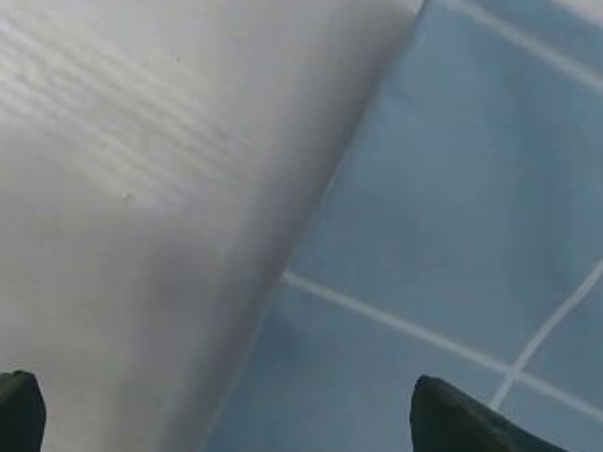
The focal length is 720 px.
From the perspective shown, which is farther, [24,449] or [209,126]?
[209,126]

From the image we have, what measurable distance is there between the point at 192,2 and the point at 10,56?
56 mm

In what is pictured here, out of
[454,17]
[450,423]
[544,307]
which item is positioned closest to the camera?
[450,423]

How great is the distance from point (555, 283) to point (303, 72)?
0.10m

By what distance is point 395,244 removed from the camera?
21.5cm

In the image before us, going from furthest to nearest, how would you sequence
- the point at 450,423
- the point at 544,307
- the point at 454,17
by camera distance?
the point at 544,307
the point at 454,17
the point at 450,423

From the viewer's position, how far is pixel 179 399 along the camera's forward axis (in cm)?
23.3

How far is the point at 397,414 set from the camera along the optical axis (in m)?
0.22

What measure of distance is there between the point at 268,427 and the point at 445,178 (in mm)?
90

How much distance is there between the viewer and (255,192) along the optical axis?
0.774 feet

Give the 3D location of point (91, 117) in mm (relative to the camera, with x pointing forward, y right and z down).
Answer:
(217, -63, -32)

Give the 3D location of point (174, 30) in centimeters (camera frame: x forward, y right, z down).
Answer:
(22.3, -3.9, -5.9)

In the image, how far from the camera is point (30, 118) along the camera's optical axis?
0.21 metres

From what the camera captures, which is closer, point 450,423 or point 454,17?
point 450,423

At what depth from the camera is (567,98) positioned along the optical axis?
21.3cm

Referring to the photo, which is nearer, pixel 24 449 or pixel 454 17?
pixel 24 449

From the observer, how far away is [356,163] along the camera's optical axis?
0.21 metres

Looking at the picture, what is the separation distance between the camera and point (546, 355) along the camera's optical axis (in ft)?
0.75

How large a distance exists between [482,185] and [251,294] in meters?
0.08

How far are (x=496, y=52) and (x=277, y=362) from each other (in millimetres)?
107

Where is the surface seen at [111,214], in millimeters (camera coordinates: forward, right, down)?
(221, -59, -3)

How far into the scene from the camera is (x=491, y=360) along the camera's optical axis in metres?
0.23

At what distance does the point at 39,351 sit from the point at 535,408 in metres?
0.16
